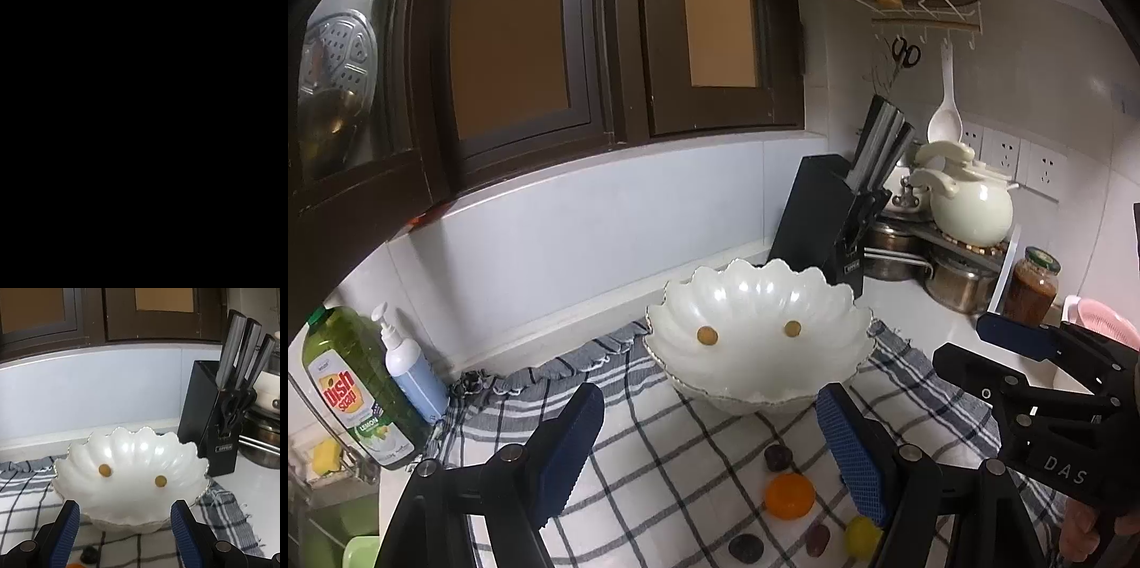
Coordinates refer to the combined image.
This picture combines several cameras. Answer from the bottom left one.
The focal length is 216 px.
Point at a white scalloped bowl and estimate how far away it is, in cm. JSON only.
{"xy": [132, 447], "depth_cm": 49.6}
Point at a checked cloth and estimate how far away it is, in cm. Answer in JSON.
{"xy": [7, 493], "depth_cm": 42.6}
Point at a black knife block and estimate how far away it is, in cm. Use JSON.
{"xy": [220, 423], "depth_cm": 38.7}
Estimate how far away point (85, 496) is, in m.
0.40
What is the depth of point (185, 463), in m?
0.42
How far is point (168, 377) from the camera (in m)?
0.51
